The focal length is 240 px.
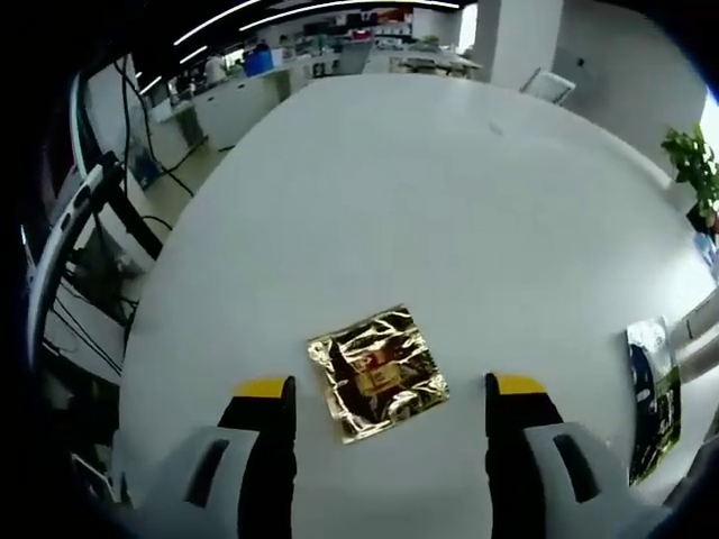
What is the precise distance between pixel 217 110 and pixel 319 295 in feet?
8.838

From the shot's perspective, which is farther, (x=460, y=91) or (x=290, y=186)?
(x=460, y=91)

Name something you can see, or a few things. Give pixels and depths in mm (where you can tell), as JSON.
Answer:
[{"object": "green sachet", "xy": [653, 399]}, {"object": "gold foil sachet", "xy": [376, 376], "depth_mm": 121}]

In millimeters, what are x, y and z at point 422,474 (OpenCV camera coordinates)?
(21, 103, 90)

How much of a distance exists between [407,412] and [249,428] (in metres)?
0.079

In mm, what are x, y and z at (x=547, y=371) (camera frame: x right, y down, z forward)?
(104, 60, 114)

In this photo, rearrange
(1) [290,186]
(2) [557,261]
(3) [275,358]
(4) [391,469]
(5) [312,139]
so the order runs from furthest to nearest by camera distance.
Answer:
(5) [312,139] > (1) [290,186] > (2) [557,261] > (3) [275,358] > (4) [391,469]

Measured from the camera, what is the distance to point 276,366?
123 mm

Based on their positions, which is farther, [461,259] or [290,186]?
[290,186]

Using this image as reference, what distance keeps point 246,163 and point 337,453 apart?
33.5 cm

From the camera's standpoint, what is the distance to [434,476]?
3.47 inches

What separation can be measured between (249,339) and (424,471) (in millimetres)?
129

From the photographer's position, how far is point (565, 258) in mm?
161

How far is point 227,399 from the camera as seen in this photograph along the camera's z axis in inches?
4.31

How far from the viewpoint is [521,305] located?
14.0 cm

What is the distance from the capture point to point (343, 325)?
138 mm

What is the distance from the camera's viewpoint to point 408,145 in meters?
0.256

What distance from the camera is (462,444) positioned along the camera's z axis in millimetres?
98
